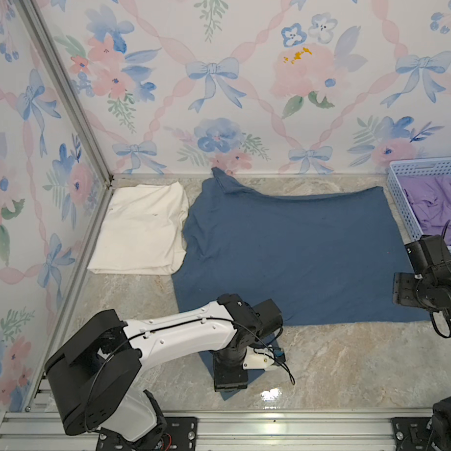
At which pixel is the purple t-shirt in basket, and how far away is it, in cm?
(437, 202), 113.1 cm
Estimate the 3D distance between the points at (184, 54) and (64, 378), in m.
0.789
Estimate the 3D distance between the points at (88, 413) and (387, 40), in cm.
97.9
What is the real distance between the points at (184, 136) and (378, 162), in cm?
64.2
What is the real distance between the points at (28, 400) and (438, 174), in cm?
131.0
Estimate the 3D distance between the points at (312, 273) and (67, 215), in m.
0.715
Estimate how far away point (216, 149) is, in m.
1.185
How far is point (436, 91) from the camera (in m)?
1.031
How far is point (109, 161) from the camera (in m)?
1.229
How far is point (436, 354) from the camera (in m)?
0.872
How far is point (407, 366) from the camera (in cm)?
85.0
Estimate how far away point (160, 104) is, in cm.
105.5
